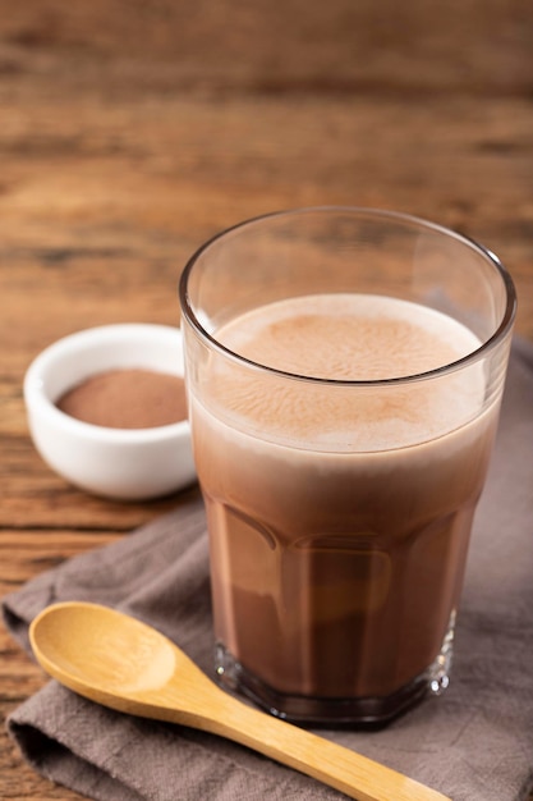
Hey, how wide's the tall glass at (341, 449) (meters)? 0.078 meters
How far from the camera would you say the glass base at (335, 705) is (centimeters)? 51.1 centimeters
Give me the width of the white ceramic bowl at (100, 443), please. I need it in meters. 0.057 meters
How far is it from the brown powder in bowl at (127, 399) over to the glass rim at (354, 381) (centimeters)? 18.1 centimeters
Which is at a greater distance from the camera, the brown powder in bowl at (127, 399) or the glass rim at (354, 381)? The brown powder in bowl
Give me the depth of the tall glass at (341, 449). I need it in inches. 17.8 inches
